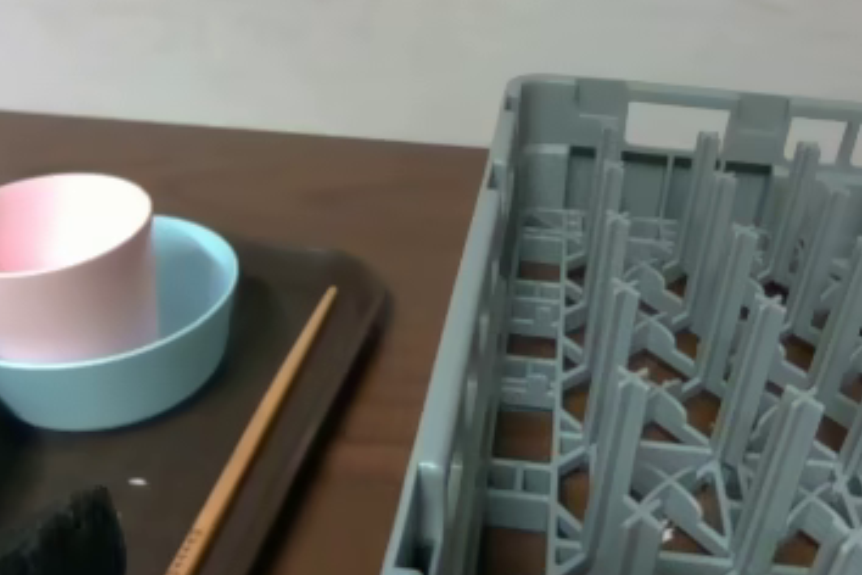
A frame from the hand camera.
- If the pink cup were pushed directly away from the centre of the photo, which way would it move in the image, right or left?
[A] left
[B] right
- A
- To make more packing room between the gripper and the pink cup, which direction should the pink cup be pushed, as seen from the camera, right or left?
[A] right
[B] left
- B
